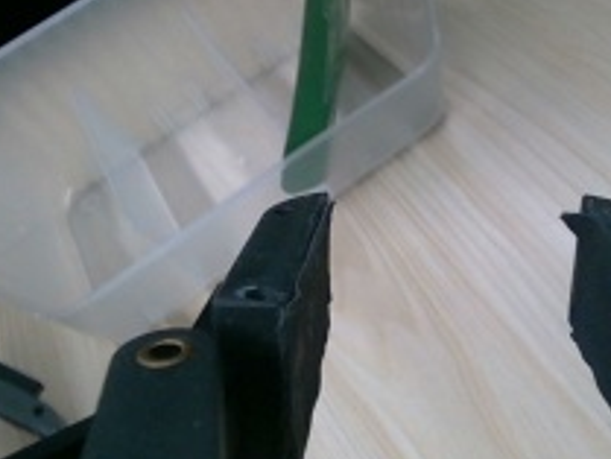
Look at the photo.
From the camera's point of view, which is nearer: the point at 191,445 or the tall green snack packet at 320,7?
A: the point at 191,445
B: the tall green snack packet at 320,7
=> A
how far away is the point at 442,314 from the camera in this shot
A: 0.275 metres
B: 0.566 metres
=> A
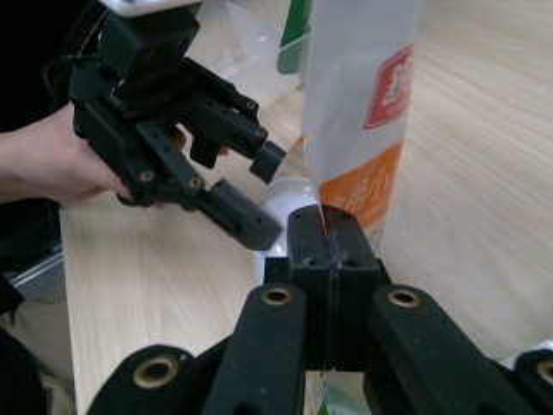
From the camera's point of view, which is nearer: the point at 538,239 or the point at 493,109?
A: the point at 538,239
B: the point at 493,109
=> A
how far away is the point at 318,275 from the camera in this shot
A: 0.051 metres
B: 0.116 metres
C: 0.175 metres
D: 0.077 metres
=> D
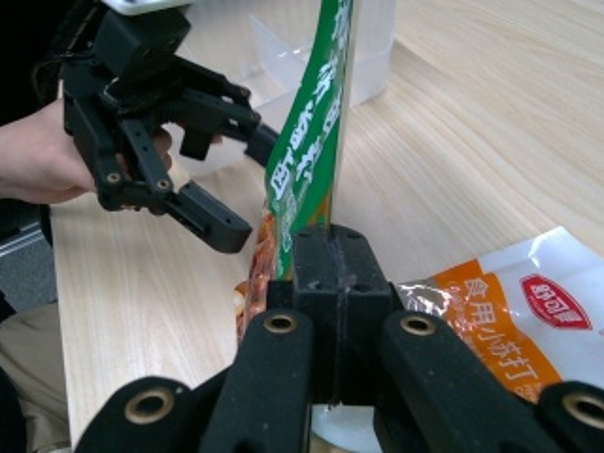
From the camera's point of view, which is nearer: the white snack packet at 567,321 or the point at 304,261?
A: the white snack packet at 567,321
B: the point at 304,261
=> B
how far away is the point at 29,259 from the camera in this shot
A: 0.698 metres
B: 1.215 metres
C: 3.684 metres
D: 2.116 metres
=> B
